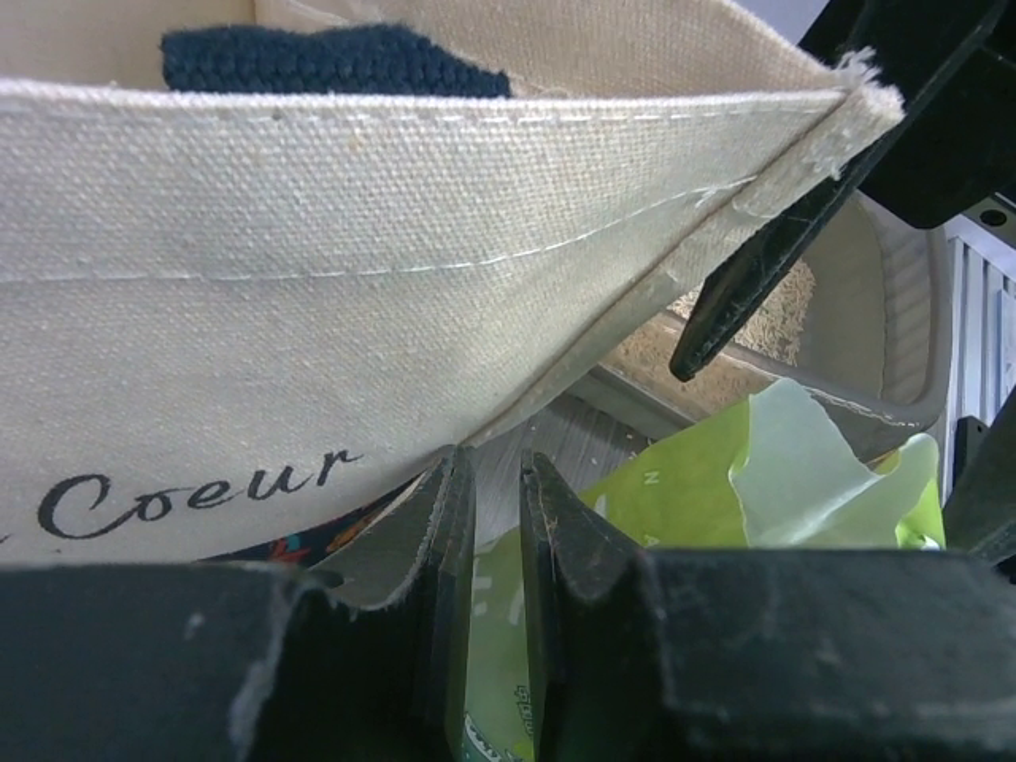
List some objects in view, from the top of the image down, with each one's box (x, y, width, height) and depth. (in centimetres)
dark blue knitted fabric: [162, 25, 349, 73], 6.1 cm
gray litter box: [572, 197, 379, 262], 40.5 cm
green plastic bag: [464, 379, 481, 383], 13.0 cm

